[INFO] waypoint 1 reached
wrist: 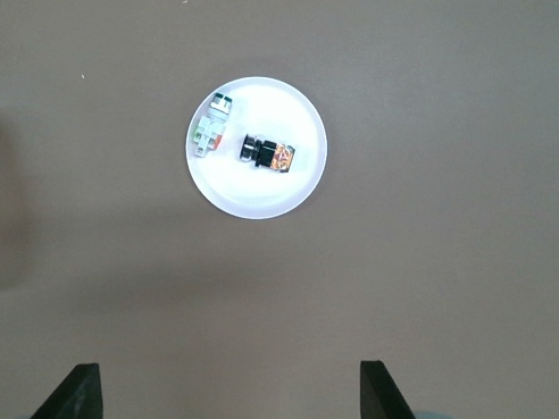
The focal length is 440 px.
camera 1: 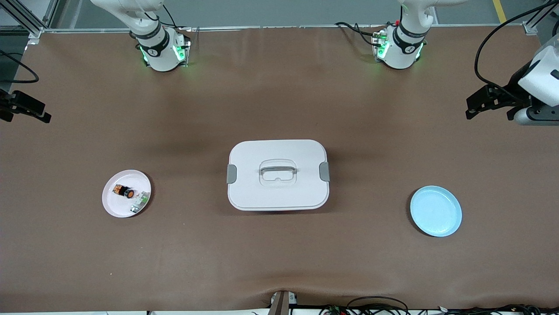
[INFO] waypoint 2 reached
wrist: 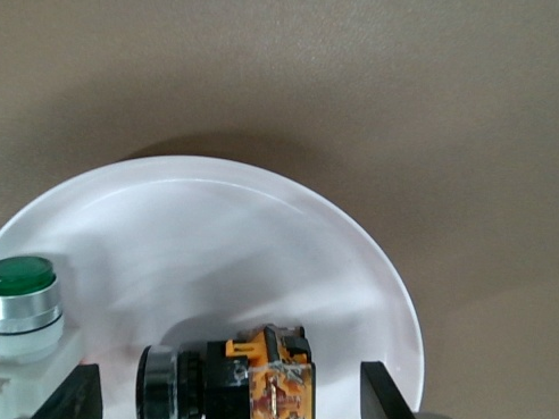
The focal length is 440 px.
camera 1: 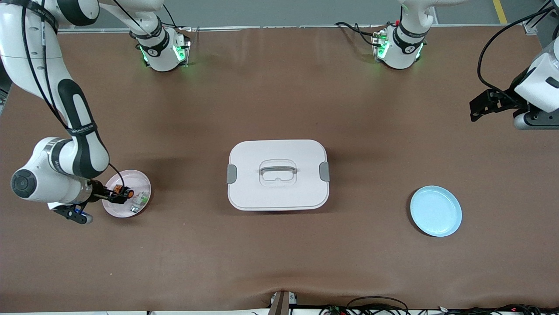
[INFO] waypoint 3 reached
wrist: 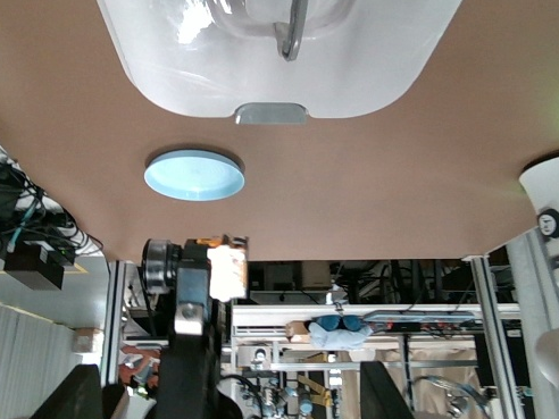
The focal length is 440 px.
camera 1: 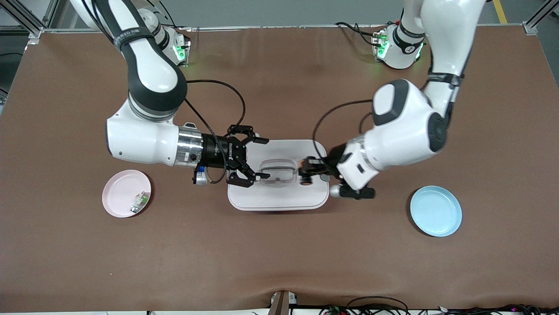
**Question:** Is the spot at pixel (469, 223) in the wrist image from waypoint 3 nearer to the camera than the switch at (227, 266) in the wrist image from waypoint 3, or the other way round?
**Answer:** The switch at (227, 266) in the wrist image from waypoint 3.

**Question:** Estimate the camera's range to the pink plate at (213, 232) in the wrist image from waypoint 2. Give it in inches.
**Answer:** Its depth is about 6.9 inches.

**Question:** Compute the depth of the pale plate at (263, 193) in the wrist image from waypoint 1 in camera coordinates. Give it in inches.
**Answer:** 23.7 inches.

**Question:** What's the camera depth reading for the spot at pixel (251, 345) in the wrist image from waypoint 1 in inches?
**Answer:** About 24.9 inches from the camera.

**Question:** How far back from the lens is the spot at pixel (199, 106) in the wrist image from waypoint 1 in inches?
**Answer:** 23.0 inches or so.

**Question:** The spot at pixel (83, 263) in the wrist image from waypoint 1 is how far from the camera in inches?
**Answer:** It's about 24.0 inches away.

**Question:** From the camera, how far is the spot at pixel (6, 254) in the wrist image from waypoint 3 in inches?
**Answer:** 41.5 inches.

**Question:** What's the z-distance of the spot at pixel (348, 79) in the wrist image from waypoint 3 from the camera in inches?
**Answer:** Around 13.8 inches.

